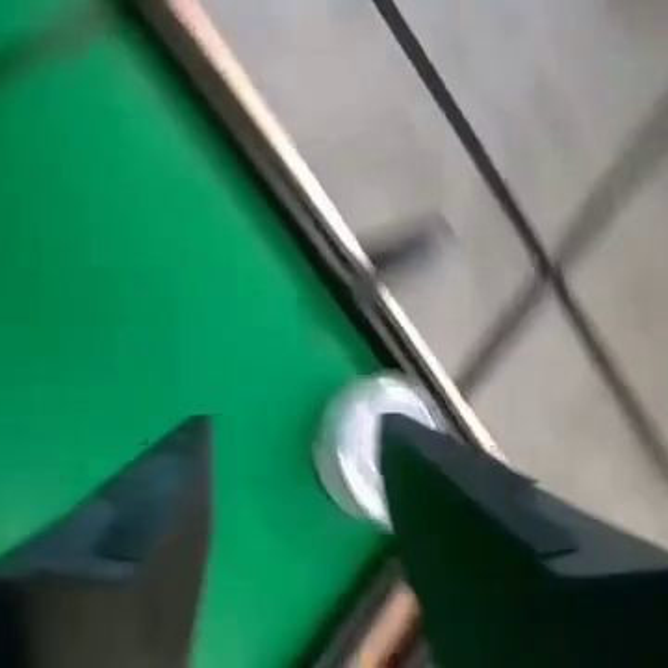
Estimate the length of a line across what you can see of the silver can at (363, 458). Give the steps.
Actual size ≈ 9.3 cm
Edge pixels: (337, 504), (408, 380)
Apparent size = √((408 - 337)² + (504 - 380)²) = 143 px
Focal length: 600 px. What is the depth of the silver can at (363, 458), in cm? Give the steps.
Distance = focal length · actual size / apparent size = 600 · 9.3 / 143 = 39.0 cm
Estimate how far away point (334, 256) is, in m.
0.389
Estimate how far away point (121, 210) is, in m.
0.340
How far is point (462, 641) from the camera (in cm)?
7.6
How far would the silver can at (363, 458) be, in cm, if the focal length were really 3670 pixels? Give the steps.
Distance = focal length · actual size / apparent size = 3670 · 9.3 / 143 = 238.7 cm
